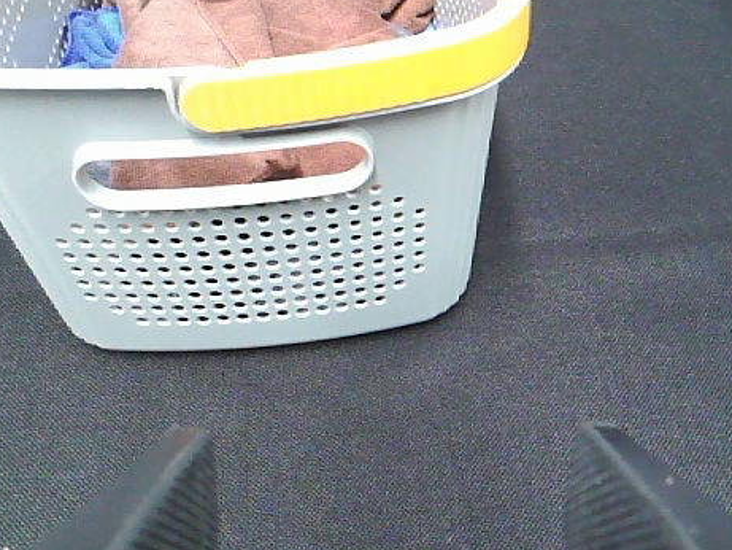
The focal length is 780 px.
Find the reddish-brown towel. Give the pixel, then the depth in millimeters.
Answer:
(256, 2), 506 millimeters

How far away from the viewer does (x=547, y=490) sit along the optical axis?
37.4 centimetres

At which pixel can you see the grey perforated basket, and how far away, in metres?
[265, 248], 0.368 metres

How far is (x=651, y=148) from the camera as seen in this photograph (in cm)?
52.6

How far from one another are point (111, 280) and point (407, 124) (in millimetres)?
164

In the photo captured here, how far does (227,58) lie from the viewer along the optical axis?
1.402 feet

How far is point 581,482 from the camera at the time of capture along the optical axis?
111 mm

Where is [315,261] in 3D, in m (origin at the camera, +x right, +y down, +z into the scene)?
(-0.025, -0.007, 0.379)

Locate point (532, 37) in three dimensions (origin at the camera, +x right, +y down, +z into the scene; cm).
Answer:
(13.2, -18.7, 61.8)

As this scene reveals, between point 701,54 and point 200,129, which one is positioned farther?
point 701,54

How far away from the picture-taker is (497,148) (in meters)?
0.535

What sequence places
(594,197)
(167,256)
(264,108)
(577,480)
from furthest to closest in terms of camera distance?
(594,197) → (167,256) → (264,108) → (577,480)

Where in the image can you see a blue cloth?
[91,38]

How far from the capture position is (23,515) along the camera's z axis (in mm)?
380

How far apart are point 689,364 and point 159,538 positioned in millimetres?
376

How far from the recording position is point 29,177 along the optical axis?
0.322 meters

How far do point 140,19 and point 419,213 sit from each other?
219 mm

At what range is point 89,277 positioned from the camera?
1.235ft

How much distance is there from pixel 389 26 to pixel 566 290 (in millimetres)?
220

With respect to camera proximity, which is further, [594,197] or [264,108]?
[594,197]
